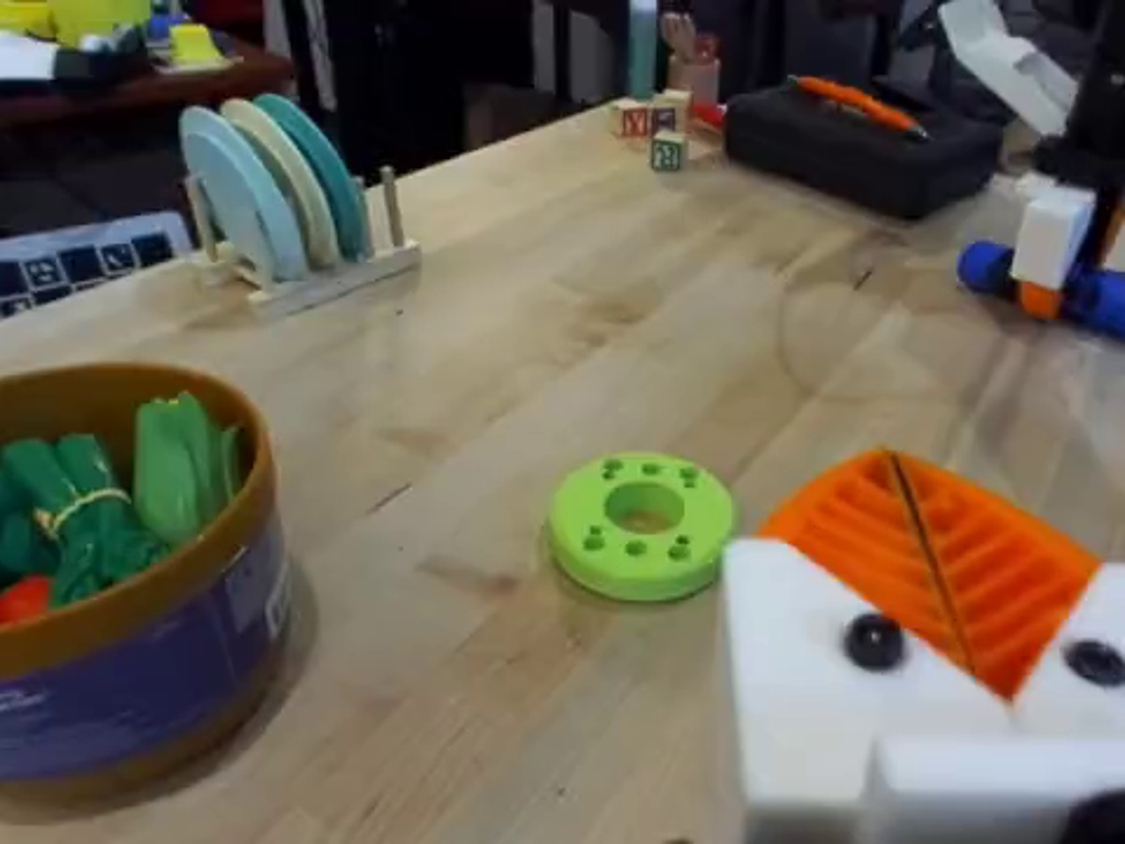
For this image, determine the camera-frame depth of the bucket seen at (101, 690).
Depth: 0.250 m.

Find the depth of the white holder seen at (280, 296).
Roughly 0.557 m from the viewpoint.

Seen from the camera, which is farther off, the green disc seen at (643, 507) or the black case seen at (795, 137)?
The black case.

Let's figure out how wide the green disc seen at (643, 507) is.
That'd be about 0.084 m.

